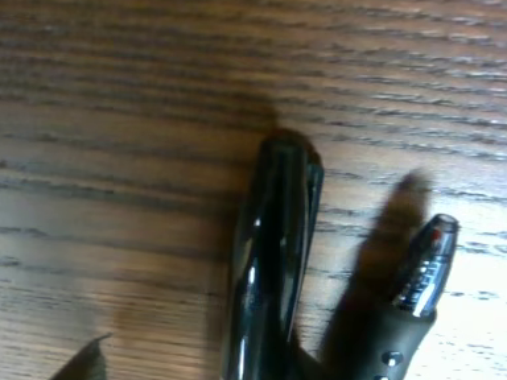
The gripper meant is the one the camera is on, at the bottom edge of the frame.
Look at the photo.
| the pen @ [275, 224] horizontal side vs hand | Right |
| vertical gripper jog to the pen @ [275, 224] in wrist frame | 40 mm up |
